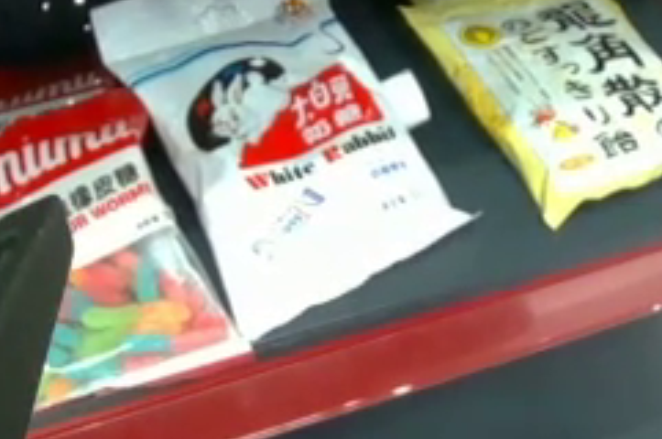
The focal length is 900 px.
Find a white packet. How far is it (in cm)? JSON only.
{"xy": [232, 50], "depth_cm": 51.5}
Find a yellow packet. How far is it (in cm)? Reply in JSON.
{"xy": [597, 122], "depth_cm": 51.0}
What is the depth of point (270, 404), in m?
0.444
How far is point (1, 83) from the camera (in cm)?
56.9
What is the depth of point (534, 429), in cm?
85.3
